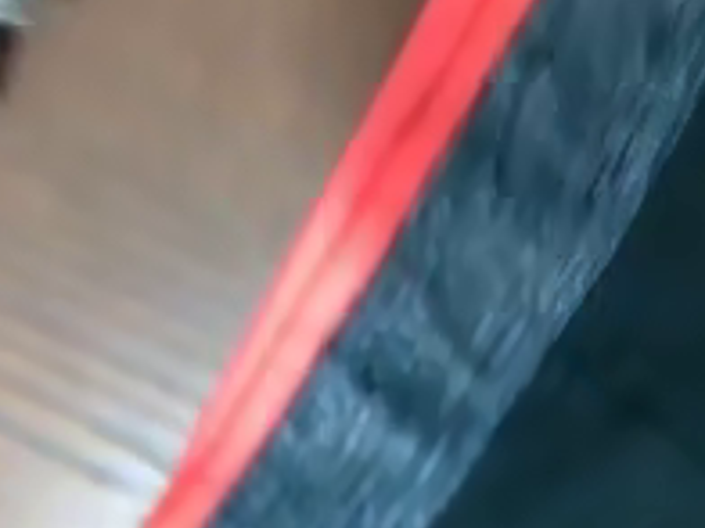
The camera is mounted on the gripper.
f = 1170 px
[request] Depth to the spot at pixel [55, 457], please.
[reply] 24.0 cm
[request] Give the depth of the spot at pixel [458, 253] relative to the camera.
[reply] 22.0 cm
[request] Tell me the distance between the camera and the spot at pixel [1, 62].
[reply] 23.8 cm
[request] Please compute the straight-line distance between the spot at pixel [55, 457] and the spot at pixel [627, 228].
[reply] 12.0 cm
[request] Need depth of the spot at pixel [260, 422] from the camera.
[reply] 22.6 cm
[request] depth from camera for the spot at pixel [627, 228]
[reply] 22.3 cm
